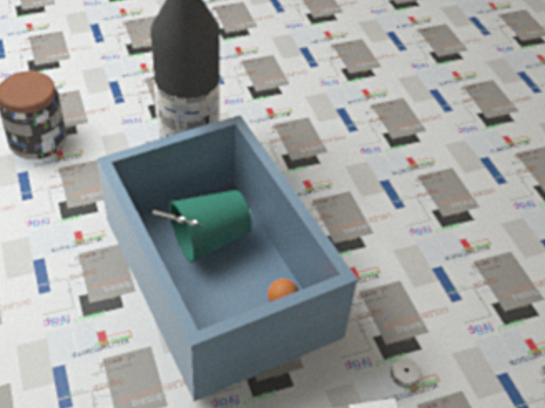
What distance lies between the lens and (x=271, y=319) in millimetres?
837

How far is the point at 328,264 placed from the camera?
2.926ft

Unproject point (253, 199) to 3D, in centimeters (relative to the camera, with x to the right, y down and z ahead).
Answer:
(-2.6, -0.6, 105.7)

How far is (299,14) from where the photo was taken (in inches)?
55.40

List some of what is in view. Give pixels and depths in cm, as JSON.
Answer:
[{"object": "cup", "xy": [213, 219], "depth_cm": 97.3}, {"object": "jar", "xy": [32, 115], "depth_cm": 106.4}, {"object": "gear", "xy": [406, 372], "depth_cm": 91.3}]

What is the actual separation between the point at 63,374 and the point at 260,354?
0.231m

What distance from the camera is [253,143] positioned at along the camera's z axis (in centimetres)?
100.2

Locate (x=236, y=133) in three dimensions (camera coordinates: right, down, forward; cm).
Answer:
(-4.8, -9.4, 103.3)

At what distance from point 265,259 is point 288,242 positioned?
0.053 meters

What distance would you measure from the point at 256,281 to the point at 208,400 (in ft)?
0.578

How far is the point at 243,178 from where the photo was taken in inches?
41.99

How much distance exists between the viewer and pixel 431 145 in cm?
119.2

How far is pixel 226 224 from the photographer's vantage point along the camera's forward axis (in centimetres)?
98.2

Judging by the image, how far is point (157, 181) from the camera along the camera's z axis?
103.2cm
